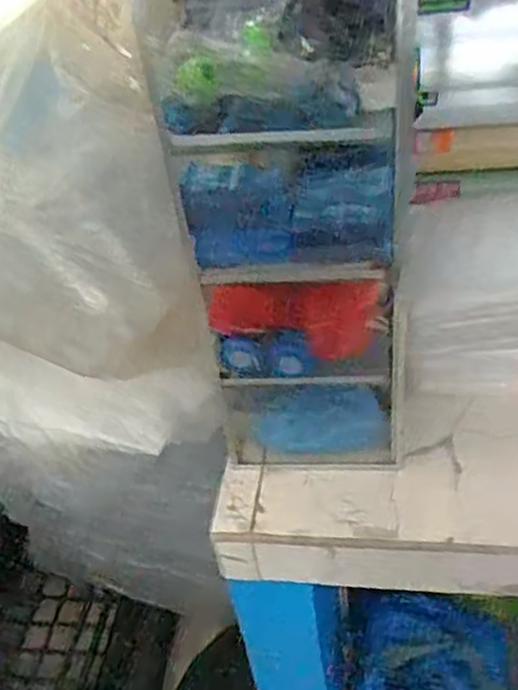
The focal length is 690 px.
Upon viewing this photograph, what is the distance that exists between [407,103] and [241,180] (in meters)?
0.50

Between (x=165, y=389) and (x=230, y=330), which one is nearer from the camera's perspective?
(x=230, y=330)

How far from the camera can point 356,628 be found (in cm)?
131.3

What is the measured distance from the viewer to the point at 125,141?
87.8cm

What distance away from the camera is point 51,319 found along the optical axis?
82.8 centimetres

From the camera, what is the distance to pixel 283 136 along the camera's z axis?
663mm

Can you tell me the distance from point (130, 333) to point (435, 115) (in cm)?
62.9

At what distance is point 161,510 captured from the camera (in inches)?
47.27

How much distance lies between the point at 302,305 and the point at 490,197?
573 mm

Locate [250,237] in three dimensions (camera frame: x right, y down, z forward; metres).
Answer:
(-0.009, -0.115, 0.748)

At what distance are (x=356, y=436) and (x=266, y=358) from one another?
0.20 meters

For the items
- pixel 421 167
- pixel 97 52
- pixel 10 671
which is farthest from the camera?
pixel 10 671

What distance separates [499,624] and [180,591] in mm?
741

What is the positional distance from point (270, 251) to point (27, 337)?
12.99 inches

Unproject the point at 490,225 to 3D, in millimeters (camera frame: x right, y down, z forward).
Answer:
(409, -210, 1215)

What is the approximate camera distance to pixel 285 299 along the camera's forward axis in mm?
788

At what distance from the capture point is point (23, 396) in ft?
3.14

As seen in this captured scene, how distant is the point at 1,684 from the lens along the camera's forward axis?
1505mm

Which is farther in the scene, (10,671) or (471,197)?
(10,671)

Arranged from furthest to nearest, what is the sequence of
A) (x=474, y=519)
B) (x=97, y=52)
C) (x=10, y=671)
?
(x=10, y=671), (x=97, y=52), (x=474, y=519)

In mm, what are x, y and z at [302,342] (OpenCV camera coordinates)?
(53, -3, 822)

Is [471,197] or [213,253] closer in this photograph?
[213,253]

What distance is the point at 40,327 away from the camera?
2.760 ft
